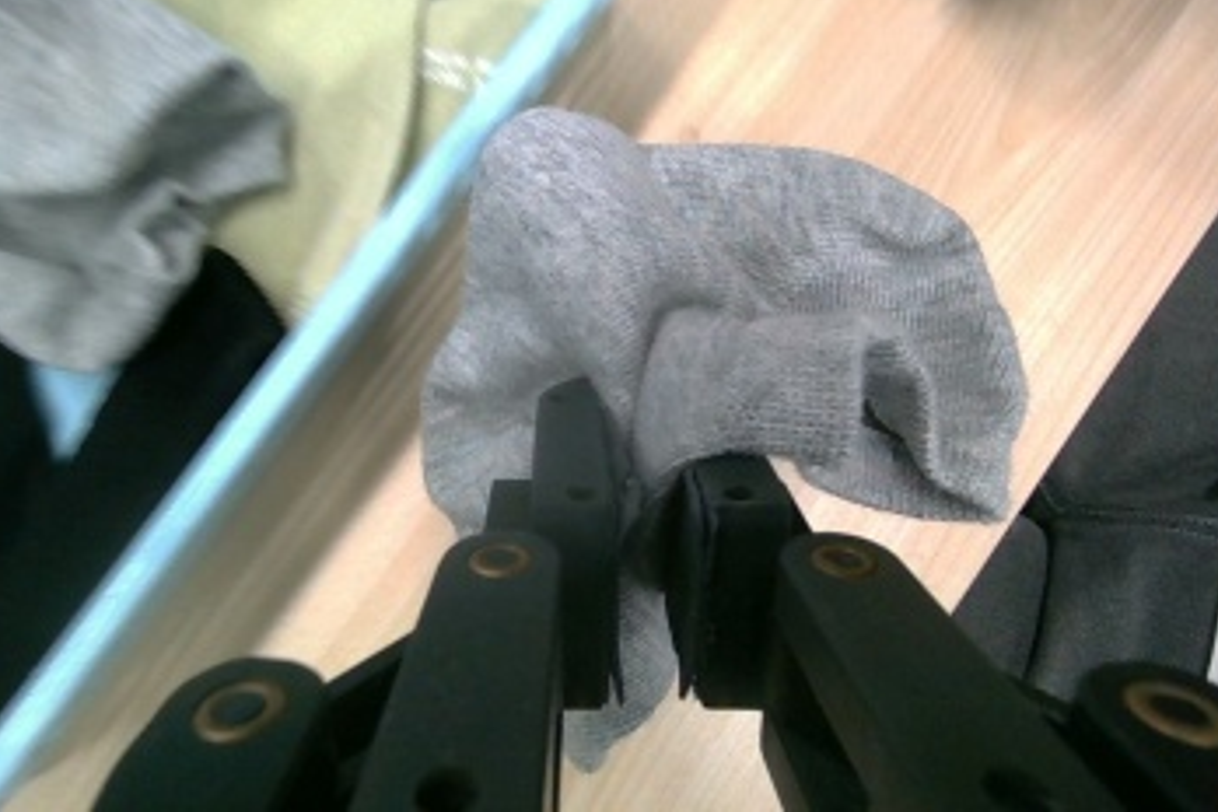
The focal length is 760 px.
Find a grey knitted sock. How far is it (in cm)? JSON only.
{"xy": [740, 278], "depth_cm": 11.0}
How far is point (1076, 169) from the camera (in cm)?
23.7
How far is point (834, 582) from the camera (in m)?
0.069
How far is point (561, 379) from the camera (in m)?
0.112
